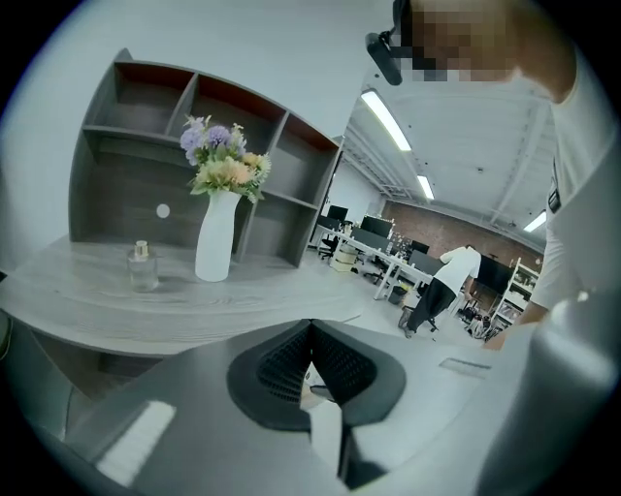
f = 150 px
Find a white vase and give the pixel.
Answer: (215,237)
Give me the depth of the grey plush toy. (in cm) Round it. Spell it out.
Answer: not in the image
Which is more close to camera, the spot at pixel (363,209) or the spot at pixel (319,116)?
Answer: the spot at pixel (319,116)
